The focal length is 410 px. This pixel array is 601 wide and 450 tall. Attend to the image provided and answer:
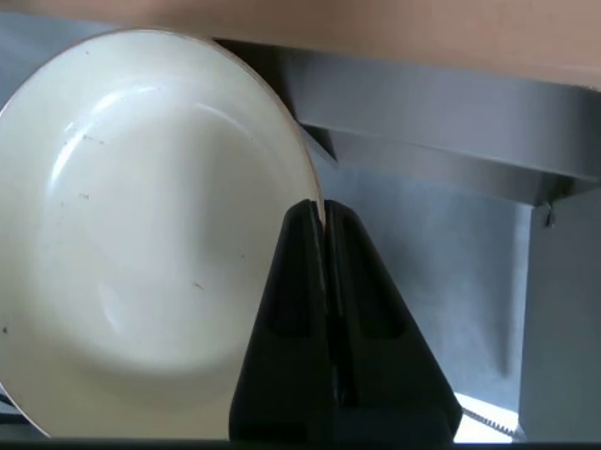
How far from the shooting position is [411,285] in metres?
0.922

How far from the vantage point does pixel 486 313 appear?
34.22 inches

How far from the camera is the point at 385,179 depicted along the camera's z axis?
34.73 inches

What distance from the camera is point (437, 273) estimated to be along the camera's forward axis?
2.945 feet

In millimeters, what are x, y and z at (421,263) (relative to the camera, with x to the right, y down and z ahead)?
(265, 84, 908)

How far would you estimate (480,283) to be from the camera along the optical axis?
87.1cm

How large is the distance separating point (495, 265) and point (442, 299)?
0.421 ft

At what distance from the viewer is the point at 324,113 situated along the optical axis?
0.532 metres

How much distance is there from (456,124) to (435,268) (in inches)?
18.33

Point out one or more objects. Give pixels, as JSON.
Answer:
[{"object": "shallow bowl", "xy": [129, 214]}]

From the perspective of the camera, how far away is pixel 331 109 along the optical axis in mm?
531

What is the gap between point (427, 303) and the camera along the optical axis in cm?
90.6

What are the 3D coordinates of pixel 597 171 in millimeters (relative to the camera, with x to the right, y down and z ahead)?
(334, -60, 467)
